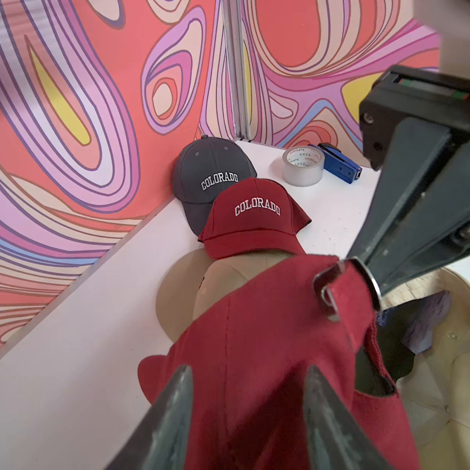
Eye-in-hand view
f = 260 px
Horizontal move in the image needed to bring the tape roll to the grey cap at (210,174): left.
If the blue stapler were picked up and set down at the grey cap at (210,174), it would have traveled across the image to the left.
